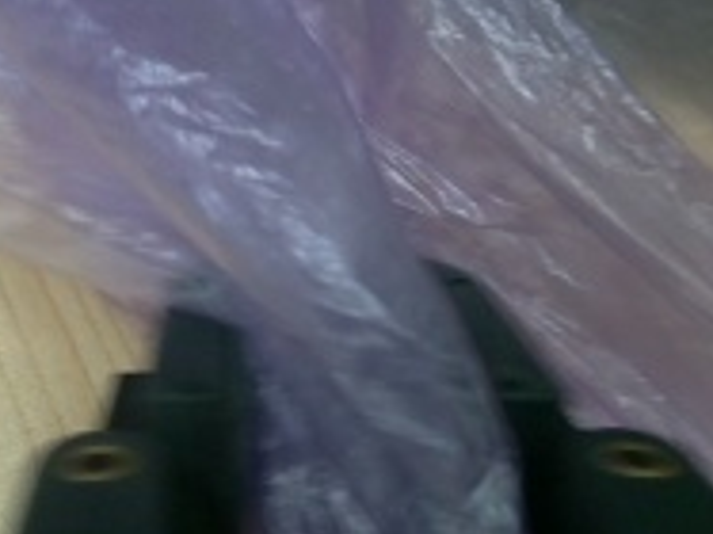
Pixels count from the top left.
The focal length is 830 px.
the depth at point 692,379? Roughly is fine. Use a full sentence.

The depth of point 692,379 is 10 cm.

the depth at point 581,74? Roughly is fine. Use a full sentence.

The depth of point 581,74 is 13 cm.

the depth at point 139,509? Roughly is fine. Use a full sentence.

The depth of point 139,509 is 6 cm.

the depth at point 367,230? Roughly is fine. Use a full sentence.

The depth of point 367,230 is 10 cm.

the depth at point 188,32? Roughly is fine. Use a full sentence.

The depth of point 188,32 is 12 cm.

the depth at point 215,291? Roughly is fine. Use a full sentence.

The depth of point 215,291 is 9 cm.

